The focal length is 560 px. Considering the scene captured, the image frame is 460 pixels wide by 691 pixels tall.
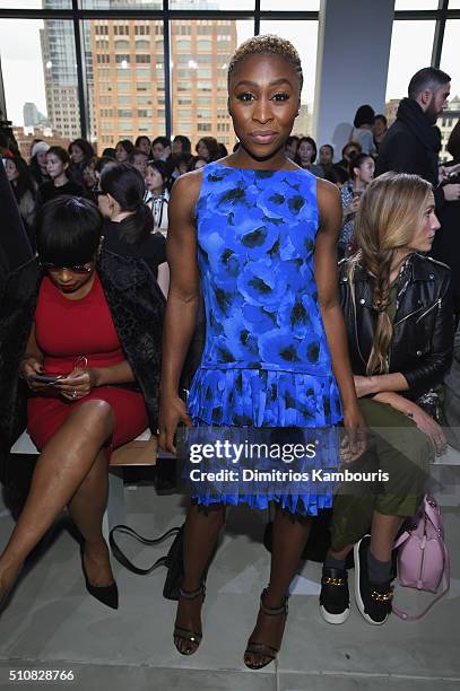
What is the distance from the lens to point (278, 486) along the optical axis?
1438 millimetres

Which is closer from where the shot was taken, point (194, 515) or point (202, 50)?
point (194, 515)

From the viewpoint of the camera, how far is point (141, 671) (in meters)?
1.56

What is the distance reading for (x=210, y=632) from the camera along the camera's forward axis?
169cm

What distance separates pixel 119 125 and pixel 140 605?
8715mm

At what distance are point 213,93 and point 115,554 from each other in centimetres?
837

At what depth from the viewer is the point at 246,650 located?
5.24 feet

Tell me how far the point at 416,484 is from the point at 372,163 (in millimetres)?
2846

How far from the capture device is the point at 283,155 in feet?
4.34

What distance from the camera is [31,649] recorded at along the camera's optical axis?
5.29ft

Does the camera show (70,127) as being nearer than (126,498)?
No

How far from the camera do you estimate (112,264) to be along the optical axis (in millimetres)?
1814

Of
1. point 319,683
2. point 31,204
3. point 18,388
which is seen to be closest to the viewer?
point 319,683

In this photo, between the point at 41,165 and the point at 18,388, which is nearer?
the point at 18,388

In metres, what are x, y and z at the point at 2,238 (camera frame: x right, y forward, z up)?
(-0.89, 2.20, 0.42)

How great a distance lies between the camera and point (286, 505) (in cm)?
145

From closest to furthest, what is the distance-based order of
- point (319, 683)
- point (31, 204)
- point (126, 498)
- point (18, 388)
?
1. point (319, 683)
2. point (18, 388)
3. point (126, 498)
4. point (31, 204)

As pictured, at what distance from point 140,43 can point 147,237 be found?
293 inches

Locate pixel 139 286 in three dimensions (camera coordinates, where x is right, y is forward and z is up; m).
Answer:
(-0.29, 1.82, 0.19)

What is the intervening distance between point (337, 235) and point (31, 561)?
1537mm

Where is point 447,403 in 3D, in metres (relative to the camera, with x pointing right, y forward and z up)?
(0.82, 2.11, -0.22)

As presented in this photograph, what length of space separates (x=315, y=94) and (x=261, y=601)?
8.48 metres

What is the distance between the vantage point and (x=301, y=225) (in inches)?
50.4
